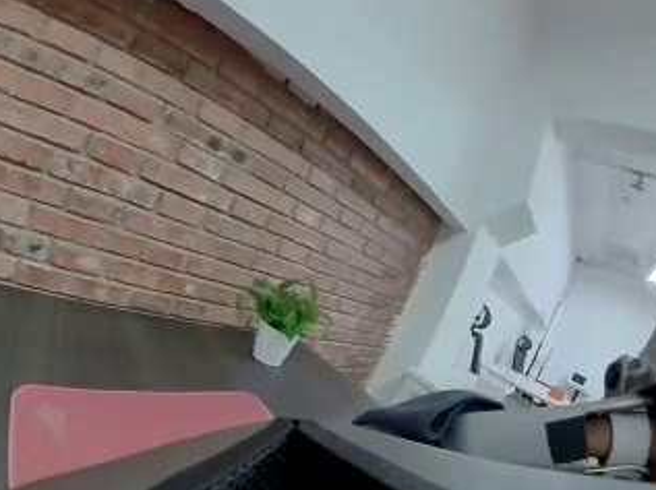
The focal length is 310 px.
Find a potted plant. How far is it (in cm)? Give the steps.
Pixel: (288, 313)
Opposite edges: (283, 282), (288, 352)
Size in pixels = √((288 − 283)² + (352 − 282)²) = 70 px
Actual size ≈ 17.4 cm
Depth = focal length × actual size ÷ size in pixels = 310 × 17.4 ÷ 70 = 77.1 cm
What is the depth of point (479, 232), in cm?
128.2
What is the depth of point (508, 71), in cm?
117.1
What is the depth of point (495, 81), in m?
1.119
